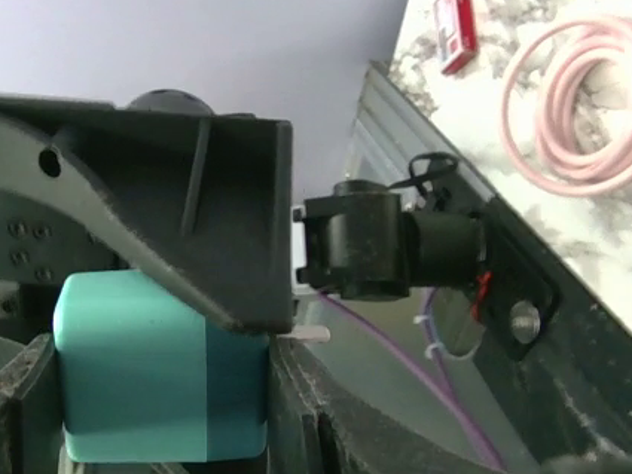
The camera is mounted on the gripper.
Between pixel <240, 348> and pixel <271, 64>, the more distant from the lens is pixel <271, 64>.
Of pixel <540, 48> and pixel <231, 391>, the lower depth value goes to pixel <231, 391>.
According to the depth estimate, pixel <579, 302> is 0.454 m from the camera.
